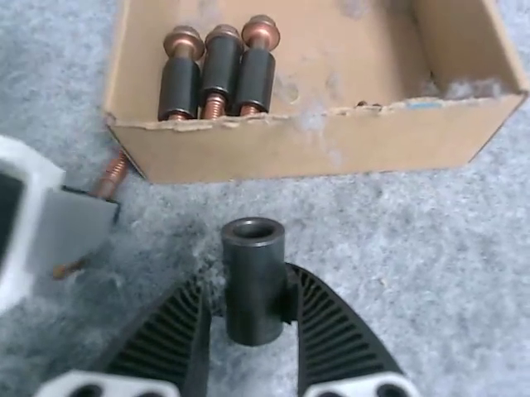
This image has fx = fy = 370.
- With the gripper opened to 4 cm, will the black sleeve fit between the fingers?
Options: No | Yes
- Yes
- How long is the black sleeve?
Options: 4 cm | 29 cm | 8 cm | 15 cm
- 4 cm
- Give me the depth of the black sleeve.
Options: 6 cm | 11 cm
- 11 cm
